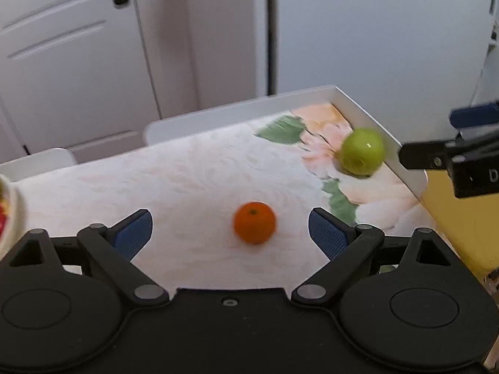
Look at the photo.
1. Point to the white panelled door, then give the depth in cm.
column 49, row 16, 84.0 cm
2. Locate the table and estimate the distance from the camera (cm).
column 179, row 174, 31.2 cm
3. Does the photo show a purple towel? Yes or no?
No.
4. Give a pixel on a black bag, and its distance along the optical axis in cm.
Not in the image.
5. Find the white bowl. Give the pixel, then the depth in cm.
column 11, row 226, 22.3 cm
